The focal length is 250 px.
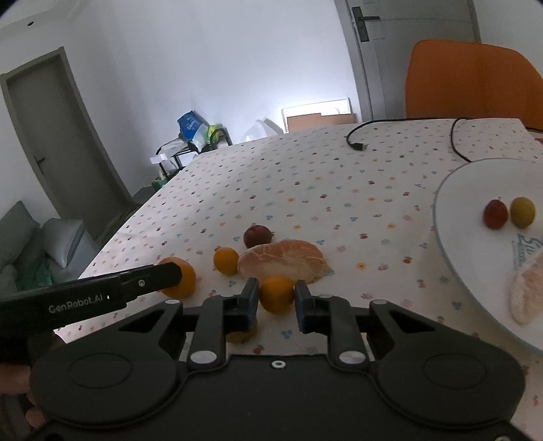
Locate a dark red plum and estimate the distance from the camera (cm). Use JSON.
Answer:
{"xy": [257, 236], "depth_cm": 22.9}

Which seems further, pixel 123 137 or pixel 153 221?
pixel 123 137

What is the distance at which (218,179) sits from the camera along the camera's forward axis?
15.80 inches

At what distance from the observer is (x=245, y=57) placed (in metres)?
1.436

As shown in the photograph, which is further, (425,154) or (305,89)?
(305,89)

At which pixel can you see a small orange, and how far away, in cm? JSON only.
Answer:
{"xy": [277, 293], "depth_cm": 12.9}

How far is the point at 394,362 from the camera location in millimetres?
51

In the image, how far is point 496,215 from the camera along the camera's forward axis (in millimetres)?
152

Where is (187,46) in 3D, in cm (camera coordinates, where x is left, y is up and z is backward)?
(68.1, 131.4, -144.4)

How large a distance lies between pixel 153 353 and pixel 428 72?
0.672m

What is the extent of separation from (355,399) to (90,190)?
2787mm

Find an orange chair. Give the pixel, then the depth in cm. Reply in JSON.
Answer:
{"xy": [472, 81], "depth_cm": 42.0}

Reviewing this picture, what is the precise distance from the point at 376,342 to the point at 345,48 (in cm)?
164.8

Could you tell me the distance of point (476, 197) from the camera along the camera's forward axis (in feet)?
0.557

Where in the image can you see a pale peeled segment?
[528,292]

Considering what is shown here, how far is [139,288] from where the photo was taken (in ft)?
0.455

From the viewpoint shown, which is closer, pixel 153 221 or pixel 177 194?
pixel 153 221

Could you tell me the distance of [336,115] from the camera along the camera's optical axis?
1.488 metres

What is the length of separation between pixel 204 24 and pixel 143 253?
1.794 m

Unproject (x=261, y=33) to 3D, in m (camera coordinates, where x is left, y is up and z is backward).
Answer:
(0.114, 1.235, -1.293)

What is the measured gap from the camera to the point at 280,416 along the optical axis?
0.127ft

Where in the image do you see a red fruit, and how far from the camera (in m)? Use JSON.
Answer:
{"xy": [495, 214], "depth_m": 0.153}

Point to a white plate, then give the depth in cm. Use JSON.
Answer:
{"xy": [451, 210], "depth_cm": 15.9}
